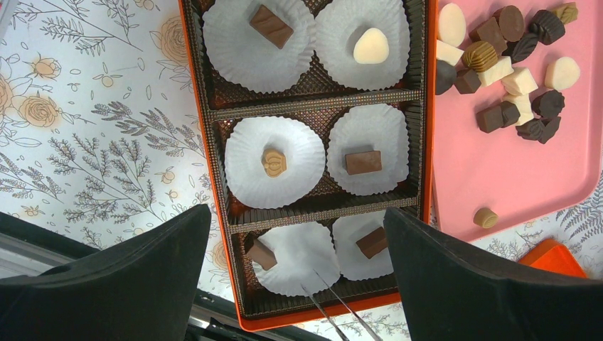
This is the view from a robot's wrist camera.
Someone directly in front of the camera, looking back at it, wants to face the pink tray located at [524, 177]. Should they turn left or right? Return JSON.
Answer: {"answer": "left"}
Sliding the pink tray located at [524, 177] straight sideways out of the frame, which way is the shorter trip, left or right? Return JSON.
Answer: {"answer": "right"}
